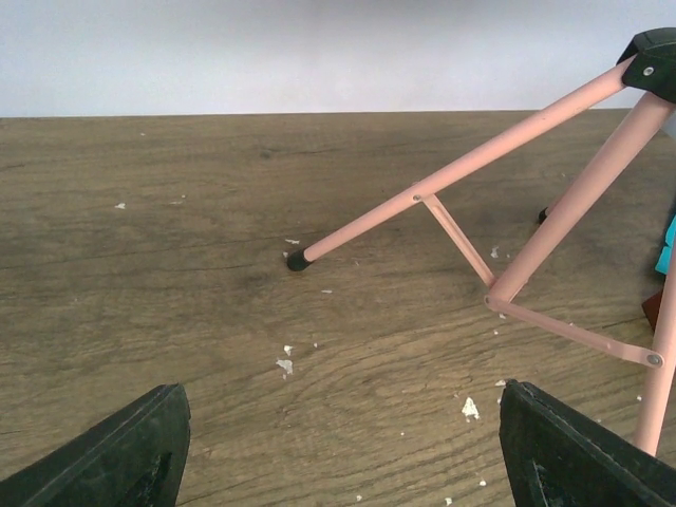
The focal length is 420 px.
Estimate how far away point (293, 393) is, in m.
0.341
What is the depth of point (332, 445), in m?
0.321
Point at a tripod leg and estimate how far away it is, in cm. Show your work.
Pixel: (454, 174)
Edges: (305, 260), (621, 75)
Size in pixels = sqrt((621 - 305)**2 + (260 - 75)**2) = 366 px
Real size ~ 27.7 cm
Depth = focal length * real size / size in pixels = 420 * 27.7 / 366 = 31.8 cm
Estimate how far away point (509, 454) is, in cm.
9.0
